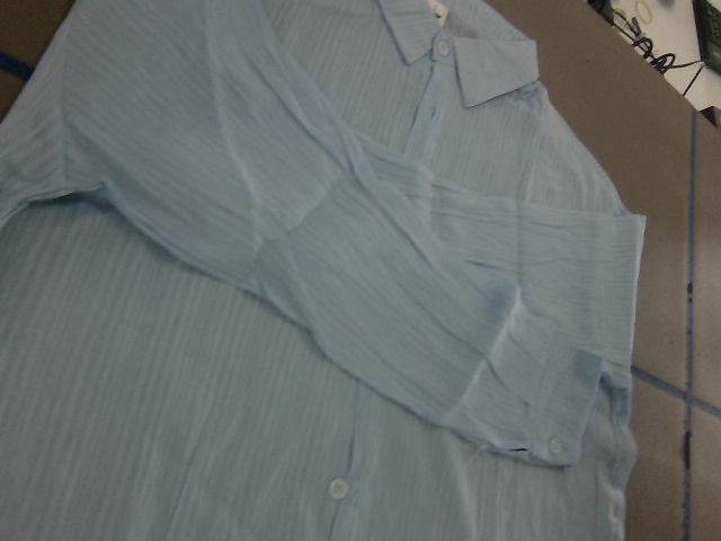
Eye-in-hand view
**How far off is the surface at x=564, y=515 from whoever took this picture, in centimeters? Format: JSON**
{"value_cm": 43.1}

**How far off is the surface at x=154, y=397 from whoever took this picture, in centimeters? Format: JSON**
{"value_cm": 28.0}

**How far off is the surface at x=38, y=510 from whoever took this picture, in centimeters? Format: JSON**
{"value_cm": 24.4}

